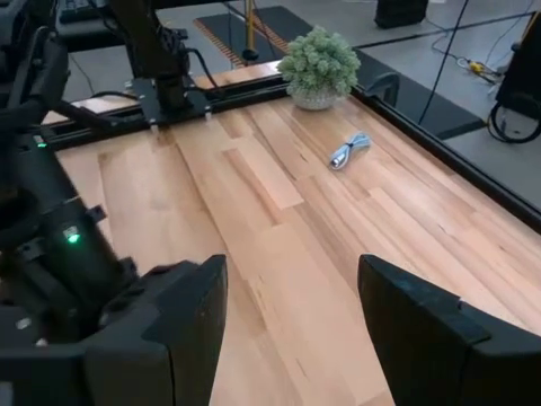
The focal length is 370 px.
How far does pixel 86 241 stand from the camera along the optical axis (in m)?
0.23

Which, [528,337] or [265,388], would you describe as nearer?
[528,337]

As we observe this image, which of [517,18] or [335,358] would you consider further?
[517,18]

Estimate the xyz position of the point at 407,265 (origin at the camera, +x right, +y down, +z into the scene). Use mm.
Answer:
(172, 79, 459)

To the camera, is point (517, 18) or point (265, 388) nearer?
point (265, 388)

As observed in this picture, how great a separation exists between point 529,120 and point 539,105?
0.19 m

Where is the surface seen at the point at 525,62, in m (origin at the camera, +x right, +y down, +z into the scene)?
(1.478, -0.812, 2.125)

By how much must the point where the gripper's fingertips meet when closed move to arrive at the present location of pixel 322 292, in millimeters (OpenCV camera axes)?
(53, 86, 322)

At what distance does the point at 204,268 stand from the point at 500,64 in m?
3.53

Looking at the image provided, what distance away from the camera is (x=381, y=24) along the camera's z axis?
11.587ft

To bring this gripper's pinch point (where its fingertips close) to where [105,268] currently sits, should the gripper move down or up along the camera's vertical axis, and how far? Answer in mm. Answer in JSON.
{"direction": "down", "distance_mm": 23}

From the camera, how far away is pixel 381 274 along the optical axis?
0.09m

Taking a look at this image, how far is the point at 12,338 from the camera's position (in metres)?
0.19

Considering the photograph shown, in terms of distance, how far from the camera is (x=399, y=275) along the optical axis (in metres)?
0.09

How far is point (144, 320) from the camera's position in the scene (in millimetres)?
65

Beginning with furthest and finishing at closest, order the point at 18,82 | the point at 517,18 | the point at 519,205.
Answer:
the point at 517,18 → the point at 519,205 → the point at 18,82

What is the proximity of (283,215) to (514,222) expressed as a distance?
0.32 metres

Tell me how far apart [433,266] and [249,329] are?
24.2cm

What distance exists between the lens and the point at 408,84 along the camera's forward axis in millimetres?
2686

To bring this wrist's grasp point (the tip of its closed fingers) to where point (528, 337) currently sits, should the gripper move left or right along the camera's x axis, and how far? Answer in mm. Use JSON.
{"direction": "right", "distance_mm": 35}

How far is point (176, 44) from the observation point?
0.62 metres

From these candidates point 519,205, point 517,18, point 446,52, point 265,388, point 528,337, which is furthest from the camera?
point 517,18

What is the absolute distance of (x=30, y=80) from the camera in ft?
0.65

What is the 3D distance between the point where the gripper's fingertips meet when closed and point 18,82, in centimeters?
18.8

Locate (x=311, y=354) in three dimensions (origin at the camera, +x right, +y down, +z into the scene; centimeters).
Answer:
(4.2, 15.7, 37.6)

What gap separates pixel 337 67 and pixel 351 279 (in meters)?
0.39

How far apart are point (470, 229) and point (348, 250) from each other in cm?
17.6
